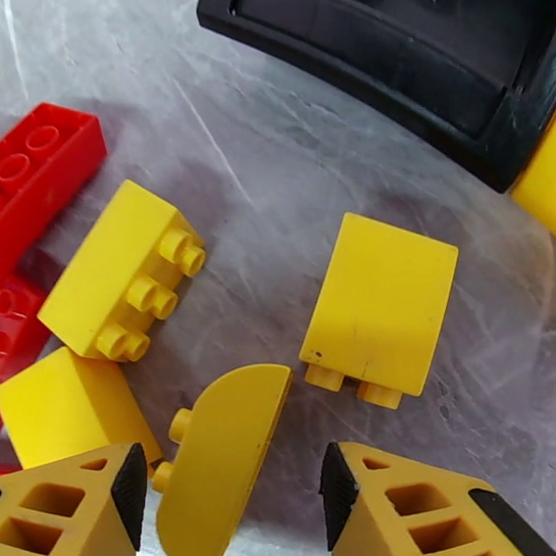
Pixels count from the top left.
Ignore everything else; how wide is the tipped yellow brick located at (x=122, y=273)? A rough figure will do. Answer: 5cm
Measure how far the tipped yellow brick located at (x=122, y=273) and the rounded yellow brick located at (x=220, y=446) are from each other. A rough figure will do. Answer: 5cm
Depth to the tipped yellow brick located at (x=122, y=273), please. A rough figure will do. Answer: 11cm
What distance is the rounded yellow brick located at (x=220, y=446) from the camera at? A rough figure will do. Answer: 10cm
